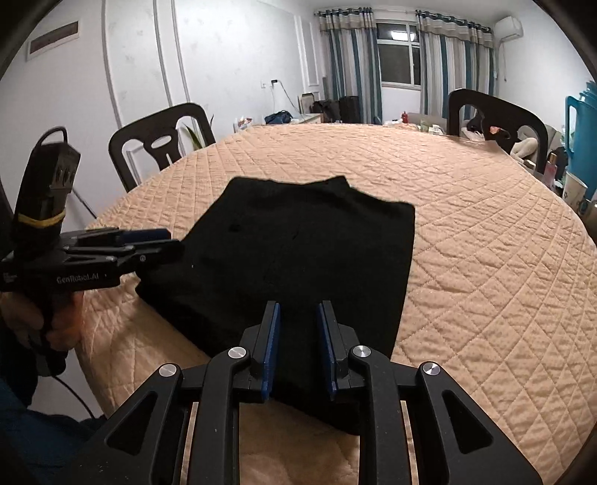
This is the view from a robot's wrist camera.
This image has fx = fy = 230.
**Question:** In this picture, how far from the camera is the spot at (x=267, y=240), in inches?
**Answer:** 7.0 inches, roughly.

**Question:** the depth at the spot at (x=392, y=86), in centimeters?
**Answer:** Close to 305.5 centimeters.

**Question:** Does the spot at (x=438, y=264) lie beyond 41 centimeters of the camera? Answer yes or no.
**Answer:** no

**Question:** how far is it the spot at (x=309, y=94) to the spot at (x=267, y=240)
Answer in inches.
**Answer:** 150.5 inches

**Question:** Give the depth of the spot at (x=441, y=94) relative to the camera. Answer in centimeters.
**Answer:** I'd estimate 266.3 centimeters.

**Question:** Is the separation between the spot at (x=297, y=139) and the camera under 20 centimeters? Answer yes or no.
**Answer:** no

